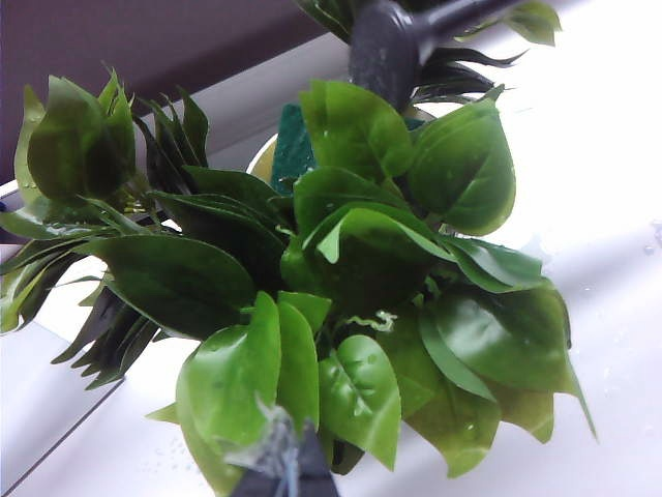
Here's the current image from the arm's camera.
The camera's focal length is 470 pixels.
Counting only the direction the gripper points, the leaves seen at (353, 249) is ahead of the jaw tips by 0.088m.
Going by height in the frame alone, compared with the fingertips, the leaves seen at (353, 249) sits higher.
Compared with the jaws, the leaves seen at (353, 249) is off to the right.
